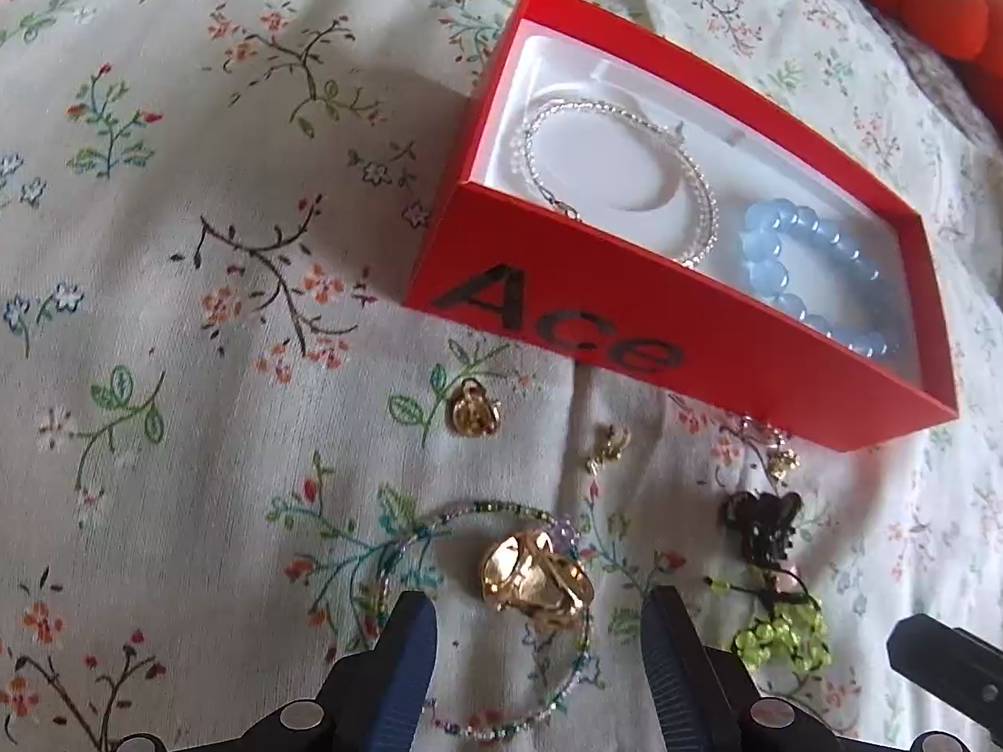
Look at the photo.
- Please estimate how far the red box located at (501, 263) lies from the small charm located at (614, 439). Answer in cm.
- Looks like 6.7 centimeters.
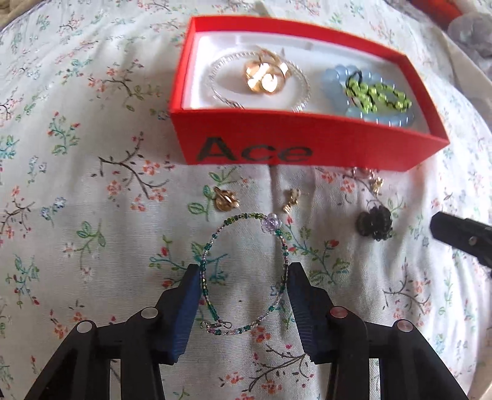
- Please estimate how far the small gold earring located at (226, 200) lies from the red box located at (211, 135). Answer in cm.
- Looks like 4.4 centimeters.
